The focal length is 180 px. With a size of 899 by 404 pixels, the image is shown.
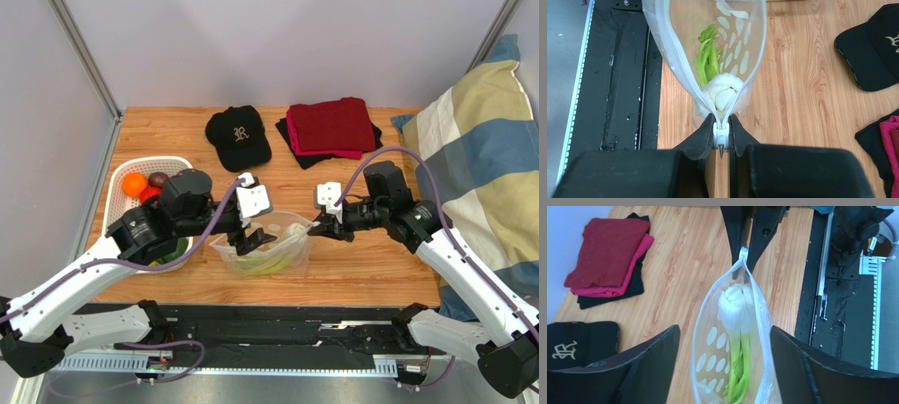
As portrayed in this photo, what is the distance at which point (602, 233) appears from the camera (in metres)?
0.592

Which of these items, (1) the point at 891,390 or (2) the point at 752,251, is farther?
(2) the point at 752,251

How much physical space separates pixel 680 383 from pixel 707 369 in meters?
0.247

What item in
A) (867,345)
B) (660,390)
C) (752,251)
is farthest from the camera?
(867,345)

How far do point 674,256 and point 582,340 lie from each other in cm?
33.4

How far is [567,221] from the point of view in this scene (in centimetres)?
56.8

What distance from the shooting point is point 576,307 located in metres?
0.574

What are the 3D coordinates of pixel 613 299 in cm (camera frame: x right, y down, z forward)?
(-32.3, -1.7, 54.9)

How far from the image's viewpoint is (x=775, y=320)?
0.439 metres

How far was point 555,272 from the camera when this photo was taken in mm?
562

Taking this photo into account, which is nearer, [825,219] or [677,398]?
[677,398]

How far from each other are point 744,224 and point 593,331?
50.8cm

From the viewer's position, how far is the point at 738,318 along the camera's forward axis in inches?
9.42

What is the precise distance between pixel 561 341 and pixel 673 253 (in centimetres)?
36.3

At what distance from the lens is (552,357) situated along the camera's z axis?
430 millimetres

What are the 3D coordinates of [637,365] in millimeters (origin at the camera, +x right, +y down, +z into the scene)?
(-36, 26, 78)

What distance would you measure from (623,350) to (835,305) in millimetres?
548

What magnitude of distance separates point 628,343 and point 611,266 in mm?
229

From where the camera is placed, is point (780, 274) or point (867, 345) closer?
point (867, 345)

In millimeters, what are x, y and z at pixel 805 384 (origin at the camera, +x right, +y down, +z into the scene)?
(37, 36, 82)

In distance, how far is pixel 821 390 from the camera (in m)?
0.068

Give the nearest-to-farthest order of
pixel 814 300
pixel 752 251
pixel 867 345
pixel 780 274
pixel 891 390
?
1. pixel 891 390
2. pixel 752 251
3. pixel 867 345
4. pixel 814 300
5. pixel 780 274

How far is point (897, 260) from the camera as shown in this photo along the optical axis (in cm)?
42.5
